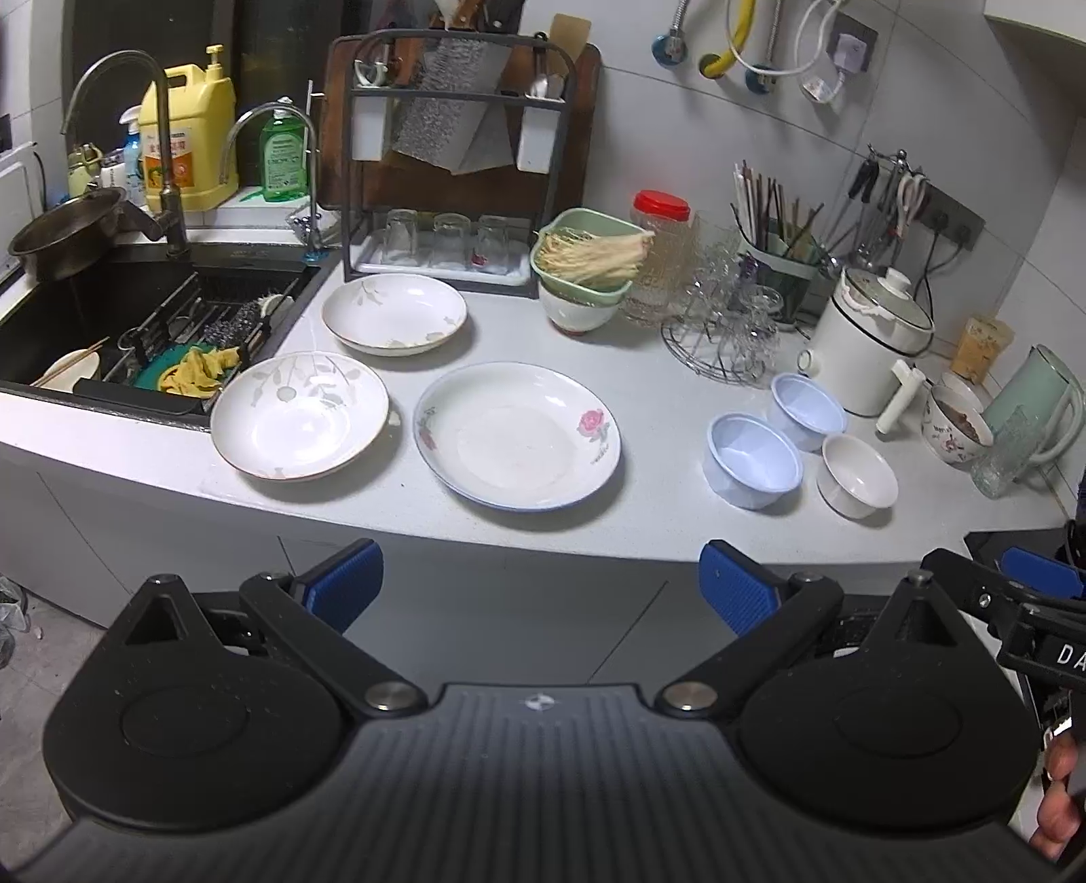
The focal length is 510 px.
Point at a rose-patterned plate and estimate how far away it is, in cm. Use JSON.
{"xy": [518, 435], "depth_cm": 52.3}
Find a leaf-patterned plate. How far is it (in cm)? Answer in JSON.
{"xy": [301, 416], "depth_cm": 49.6}
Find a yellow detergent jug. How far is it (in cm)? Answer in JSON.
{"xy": [187, 130], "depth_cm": 62.3}
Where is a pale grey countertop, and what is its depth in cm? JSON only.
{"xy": [679, 422], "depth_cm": 59.8}
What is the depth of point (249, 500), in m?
0.411
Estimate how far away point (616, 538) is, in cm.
45.8
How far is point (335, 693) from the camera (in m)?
0.061
